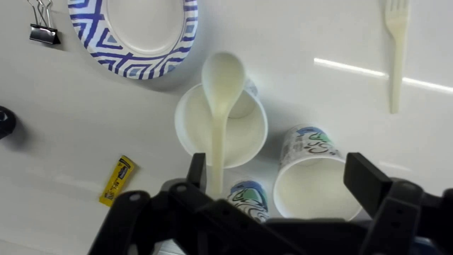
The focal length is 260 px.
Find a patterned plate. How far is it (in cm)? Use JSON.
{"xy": [88, 21], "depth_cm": 30.8}
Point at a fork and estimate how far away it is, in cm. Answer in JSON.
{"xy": [396, 45], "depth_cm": 29.2}
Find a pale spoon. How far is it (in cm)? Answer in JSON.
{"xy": [218, 117], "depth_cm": 22.3}
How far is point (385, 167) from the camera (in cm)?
35.0
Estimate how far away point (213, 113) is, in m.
0.222
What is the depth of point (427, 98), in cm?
30.9
